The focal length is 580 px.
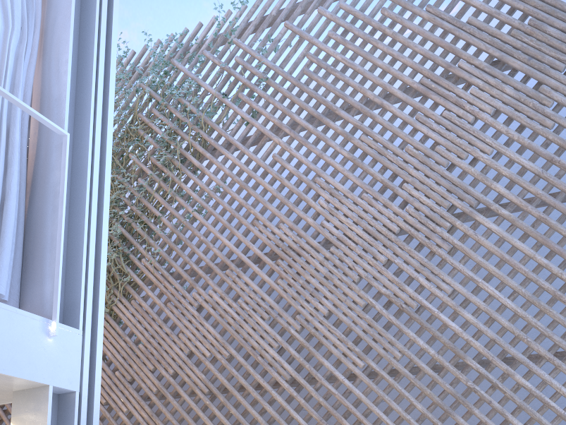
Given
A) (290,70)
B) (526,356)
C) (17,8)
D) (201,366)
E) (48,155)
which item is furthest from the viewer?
(201,366)

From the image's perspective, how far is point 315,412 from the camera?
293cm

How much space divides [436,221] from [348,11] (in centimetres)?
144

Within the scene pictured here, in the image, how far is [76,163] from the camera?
180 cm

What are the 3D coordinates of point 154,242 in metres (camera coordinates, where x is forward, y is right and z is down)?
(3.93, -0.82, 0.19)

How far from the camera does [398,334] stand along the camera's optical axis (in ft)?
9.85

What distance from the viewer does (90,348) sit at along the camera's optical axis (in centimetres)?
157

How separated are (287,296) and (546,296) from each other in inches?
68.0

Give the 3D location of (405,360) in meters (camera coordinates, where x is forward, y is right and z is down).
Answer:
(4.08, 0.88, 0.99)

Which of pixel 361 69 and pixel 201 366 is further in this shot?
pixel 201 366

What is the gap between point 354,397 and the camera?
13.6 ft

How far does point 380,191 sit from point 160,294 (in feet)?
4.89

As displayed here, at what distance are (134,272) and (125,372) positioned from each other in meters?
0.66

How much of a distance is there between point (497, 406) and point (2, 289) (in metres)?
2.11

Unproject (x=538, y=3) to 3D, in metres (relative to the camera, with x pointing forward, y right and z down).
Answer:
(3.44, 1.25, -0.93)

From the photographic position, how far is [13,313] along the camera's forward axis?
1.39 metres

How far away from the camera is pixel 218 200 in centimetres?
384

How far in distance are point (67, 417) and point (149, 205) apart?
8.87 feet

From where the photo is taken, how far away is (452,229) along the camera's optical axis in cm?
315

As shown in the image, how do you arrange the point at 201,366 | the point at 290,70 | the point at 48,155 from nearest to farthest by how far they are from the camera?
the point at 48,155 → the point at 290,70 → the point at 201,366

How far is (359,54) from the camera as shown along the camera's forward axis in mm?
3823

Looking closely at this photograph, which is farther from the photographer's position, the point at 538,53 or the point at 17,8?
the point at 538,53

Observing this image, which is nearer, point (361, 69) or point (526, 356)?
point (526, 356)
